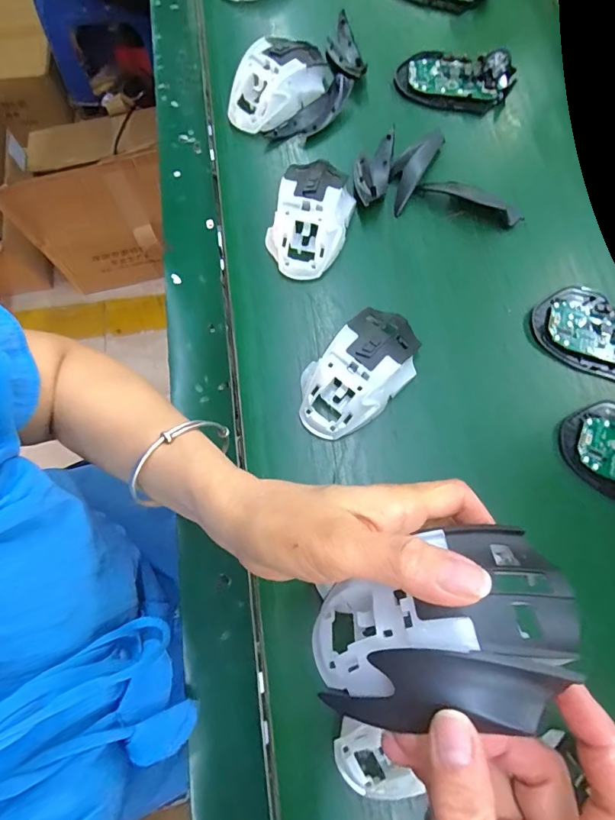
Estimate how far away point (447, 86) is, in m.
0.418
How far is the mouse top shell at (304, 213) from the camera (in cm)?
37.6
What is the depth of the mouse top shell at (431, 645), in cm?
18.6
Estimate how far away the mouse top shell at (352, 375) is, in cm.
33.5
